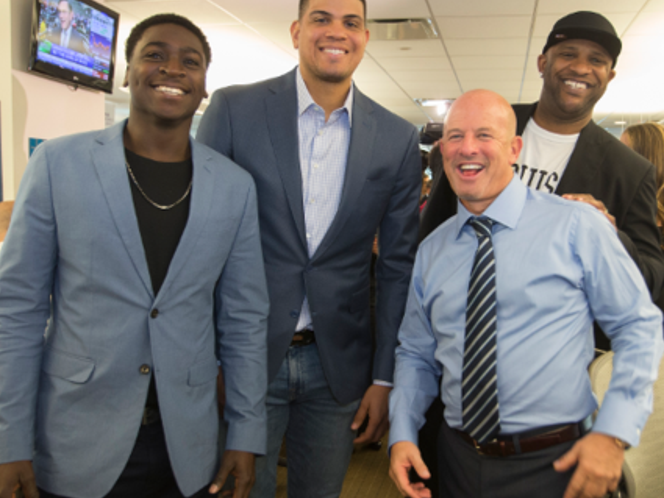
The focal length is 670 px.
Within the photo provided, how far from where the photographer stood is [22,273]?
1.27 meters

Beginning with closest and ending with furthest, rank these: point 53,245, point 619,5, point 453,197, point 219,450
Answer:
point 53,245 < point 219,450 < point 453,197 < point 619,5

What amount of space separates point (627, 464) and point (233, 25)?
18.0ft

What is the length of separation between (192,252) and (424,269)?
0.61 m

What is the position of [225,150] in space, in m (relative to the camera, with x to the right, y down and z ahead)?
(-0.27, -0.25, 1.72)

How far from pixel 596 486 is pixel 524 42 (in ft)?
20.9

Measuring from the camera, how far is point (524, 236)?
5.01ft

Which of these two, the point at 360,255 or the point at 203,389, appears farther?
the point at 360,255

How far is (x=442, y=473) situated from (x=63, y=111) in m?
3.84

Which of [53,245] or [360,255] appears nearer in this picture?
[53,245]

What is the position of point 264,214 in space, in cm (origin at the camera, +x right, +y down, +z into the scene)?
(-17, -9, 169)

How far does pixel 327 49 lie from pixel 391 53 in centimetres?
603

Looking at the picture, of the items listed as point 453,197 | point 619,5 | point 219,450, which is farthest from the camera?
point 619,5

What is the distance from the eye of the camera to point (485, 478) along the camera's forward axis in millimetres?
1505

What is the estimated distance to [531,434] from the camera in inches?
57.5

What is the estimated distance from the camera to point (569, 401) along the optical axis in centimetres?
148

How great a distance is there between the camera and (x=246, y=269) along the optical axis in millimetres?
1523

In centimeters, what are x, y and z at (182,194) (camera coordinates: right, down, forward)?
(-33, -12, 146)

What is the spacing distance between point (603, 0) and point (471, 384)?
4961mm

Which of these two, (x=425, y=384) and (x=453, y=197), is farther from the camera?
(x=453, y=197)

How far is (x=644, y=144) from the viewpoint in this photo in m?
2.89

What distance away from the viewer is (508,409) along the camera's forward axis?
4.82ft

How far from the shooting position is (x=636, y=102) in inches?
438
